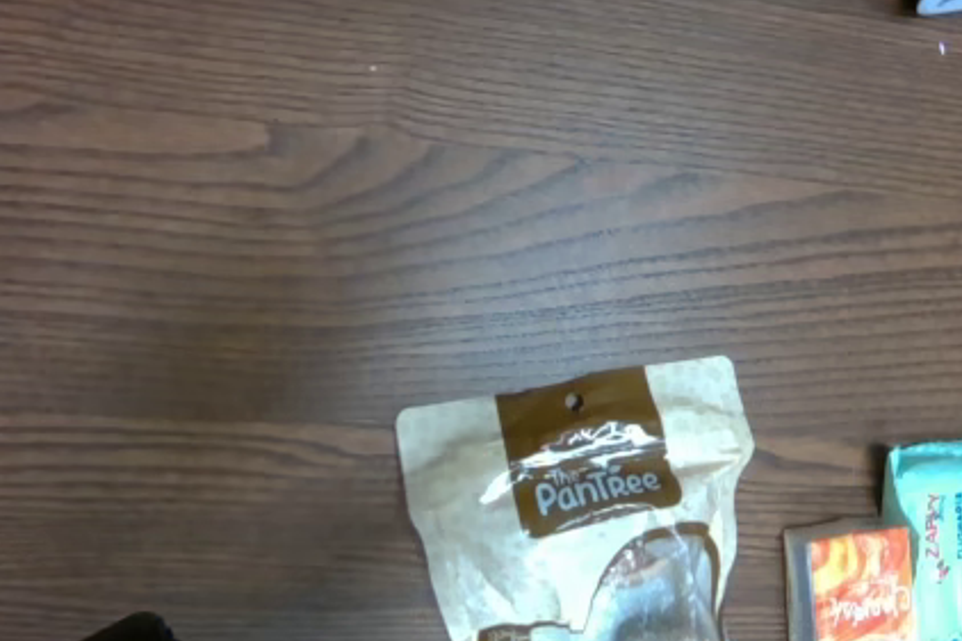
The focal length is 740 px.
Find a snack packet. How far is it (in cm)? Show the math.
Location: (568, 475)
Edges: (445, 618), (726, 582)
Size in pixels = sqrt((726 - 445)^2 + (618 - 582)^2) = 283 px
Physical size ≈ 12.6 cm
Distance = focal length * physical size / size in pixels = 740 * 12.6 / 283 = 32.9 cm
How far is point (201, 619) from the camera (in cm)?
30.5
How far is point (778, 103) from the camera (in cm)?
34.4
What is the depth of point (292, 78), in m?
0.30
